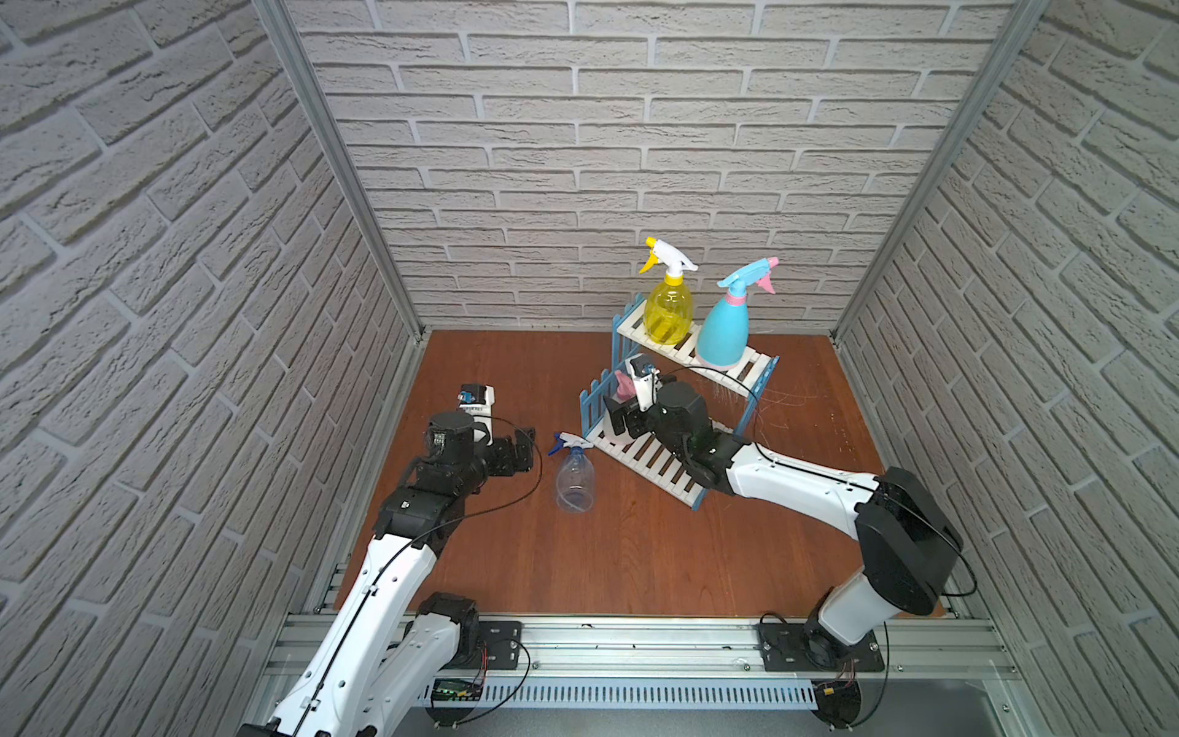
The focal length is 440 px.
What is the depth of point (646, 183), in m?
0.947
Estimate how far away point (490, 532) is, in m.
0.880
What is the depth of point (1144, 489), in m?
0.554
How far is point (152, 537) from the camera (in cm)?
53.9
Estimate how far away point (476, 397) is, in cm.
65.7
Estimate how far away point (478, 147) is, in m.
0.888
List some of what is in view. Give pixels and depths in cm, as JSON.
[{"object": "black round connector", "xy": [838, 702], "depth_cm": 71.1}]
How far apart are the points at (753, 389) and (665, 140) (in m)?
0.519
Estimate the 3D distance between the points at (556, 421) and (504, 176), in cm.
54.7
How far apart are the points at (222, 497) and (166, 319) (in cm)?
26.2
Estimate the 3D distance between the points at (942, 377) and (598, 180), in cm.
80.5
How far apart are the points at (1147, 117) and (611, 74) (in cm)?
73.0
